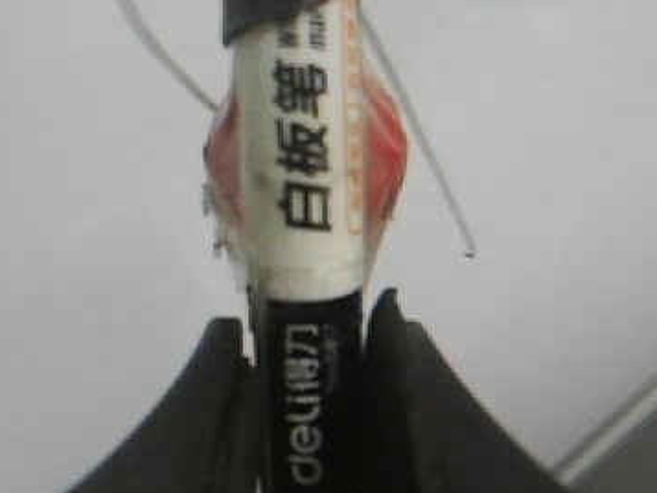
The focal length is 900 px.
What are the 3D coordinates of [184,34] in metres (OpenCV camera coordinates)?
(-0.048, -0.071, 0.296)

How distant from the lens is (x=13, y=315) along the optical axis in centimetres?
29.6

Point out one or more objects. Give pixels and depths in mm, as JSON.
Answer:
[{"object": "deli whiteboard marker", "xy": [304, 241], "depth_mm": 110}]

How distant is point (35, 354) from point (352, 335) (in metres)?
0.217

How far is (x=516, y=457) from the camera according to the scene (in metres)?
0.087

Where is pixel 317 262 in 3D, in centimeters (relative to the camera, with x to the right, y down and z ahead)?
(-0.1, 0.2, 11.0)

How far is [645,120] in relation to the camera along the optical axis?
1.341ft

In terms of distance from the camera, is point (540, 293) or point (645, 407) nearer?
point (540, 293)

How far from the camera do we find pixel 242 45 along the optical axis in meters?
0.107

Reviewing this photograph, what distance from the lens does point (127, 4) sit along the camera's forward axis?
0.932ft

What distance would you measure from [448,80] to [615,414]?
0.692 ft

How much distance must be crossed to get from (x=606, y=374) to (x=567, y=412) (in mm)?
28

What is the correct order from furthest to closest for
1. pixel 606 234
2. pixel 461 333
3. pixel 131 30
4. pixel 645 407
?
1. pixel 645 407
2. pixel 606 234
3. pixel 461 333
4. pixel 131 30

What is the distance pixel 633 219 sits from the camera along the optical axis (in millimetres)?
427

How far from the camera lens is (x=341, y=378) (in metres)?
0.113

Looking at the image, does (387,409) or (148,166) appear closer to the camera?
(387,409)

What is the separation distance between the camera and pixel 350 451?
114 mm

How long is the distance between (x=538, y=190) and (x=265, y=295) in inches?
11.75
